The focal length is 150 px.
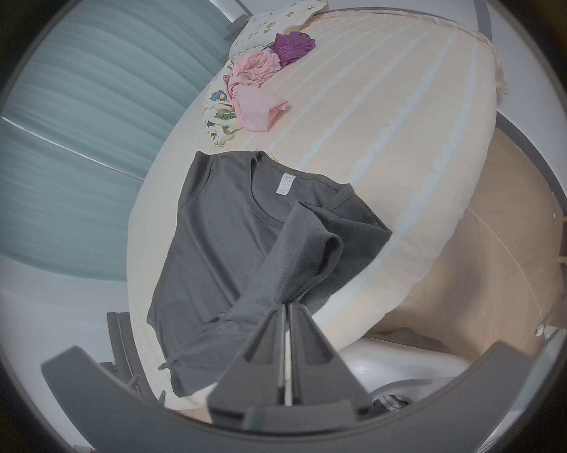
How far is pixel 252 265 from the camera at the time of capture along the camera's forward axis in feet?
0.670

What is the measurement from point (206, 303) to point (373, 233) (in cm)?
26.9

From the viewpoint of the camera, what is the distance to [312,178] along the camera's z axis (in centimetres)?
18.7

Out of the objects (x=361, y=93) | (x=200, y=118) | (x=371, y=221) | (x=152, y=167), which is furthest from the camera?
(x=152, y=167)

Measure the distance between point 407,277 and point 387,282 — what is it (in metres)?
0.025

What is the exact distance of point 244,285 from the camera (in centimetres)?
20.3

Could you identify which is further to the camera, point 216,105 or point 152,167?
point 152,167

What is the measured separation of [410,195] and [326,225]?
3.88 inches

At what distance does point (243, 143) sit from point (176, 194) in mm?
292

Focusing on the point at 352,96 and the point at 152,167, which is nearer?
the point at 352,96

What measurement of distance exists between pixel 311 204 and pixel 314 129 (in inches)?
5.26

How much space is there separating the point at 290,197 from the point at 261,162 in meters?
0.093

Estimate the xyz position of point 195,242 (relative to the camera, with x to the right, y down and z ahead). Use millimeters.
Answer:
(-170, 30, 270)

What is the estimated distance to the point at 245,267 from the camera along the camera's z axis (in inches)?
8.23

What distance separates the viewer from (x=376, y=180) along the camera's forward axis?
0.500ft

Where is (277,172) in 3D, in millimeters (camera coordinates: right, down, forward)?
(-9, -81, 223)

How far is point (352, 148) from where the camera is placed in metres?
0.175

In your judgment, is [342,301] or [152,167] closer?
[342,301]

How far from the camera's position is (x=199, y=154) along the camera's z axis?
0.996 feet

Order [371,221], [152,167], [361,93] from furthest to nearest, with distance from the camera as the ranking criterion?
1. [152,167]
2. [361,93]
3. [371,221]

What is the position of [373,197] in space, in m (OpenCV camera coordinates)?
(0.099, -0.033, 0.151)

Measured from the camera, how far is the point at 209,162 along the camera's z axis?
318 millimetres

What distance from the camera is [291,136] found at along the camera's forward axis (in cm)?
23.1
